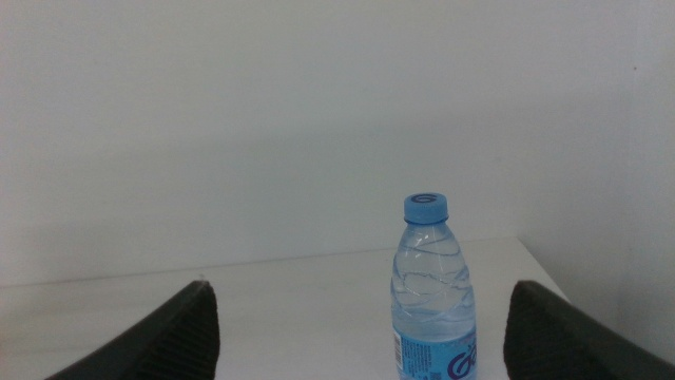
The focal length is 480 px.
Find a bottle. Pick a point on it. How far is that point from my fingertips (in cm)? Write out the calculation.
Where the fingertips would meet: at (359, 320), depth ≈ 11.9 cm
Bottle: at (432, 290), depth ≈ 35.0 cm
Ahead = object depth - fingertip depth = 35.0 - 11.9 = 23.1 cm
Right of the fingertips ≈ 6.8 cm
Down from the fingertips ≈ 4.0 cm
Total distance = √(ahead² + right² + down²) = √(23.1² + 6.8² + 4.0²) = 24.4 cm
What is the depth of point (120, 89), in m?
0.60
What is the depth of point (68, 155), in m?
0.63
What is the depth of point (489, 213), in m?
0.65
